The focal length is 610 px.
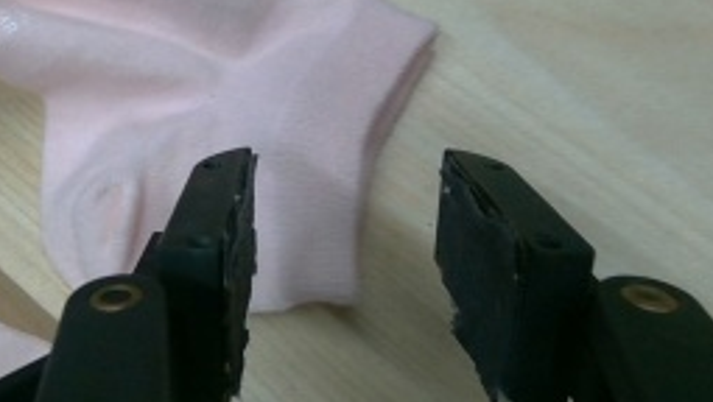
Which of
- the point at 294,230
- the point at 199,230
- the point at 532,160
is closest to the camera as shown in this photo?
the point at 199,230

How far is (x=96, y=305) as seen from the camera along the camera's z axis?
0.065 m

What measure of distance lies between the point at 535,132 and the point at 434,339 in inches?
1.93

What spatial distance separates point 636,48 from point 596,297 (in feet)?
0.283

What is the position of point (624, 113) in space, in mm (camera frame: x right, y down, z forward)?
(57, -19, 135)

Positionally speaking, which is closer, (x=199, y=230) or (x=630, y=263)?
(x=199, y=230)

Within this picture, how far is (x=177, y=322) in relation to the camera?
71mm

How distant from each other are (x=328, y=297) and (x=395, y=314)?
0.014 m

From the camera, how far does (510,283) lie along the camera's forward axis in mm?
76

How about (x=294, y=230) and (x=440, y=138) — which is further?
(x=440, y=138)

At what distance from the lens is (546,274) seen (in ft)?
0.240

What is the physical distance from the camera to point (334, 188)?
0.381ft

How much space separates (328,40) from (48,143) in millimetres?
68

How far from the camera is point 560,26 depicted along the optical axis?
0.139 meters

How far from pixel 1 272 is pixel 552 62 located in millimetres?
133

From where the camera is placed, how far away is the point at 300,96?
4.71 inches

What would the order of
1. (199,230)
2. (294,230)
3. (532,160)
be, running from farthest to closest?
1. (532,160)
2. (294,230)
3. (199,230)

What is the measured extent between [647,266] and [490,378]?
6.4 centimetres

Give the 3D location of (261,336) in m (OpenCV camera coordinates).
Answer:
(-0.020, 0.028, 0.129)

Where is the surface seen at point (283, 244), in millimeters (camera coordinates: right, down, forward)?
(-14, 8, 113)

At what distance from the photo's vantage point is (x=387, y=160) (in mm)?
129

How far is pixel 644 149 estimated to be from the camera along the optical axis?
0.133 meters

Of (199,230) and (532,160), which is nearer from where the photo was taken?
(199,230)
